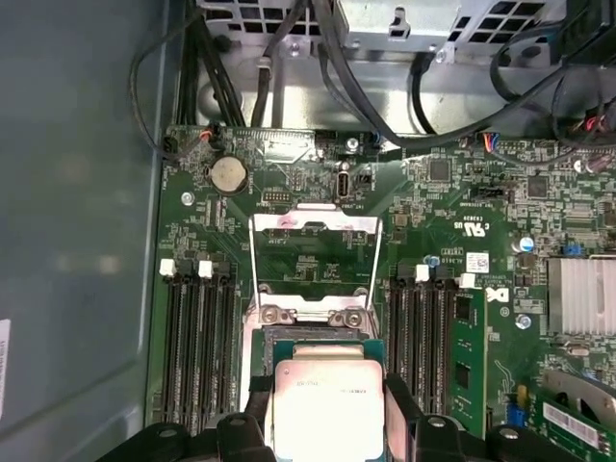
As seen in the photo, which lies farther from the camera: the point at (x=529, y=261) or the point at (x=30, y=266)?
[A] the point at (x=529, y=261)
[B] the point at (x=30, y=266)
A

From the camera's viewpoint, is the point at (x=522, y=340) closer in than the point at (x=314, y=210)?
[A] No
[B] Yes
A

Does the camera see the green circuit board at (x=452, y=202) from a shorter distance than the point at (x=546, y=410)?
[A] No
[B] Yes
A

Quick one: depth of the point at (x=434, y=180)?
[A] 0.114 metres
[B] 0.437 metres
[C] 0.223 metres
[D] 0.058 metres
C

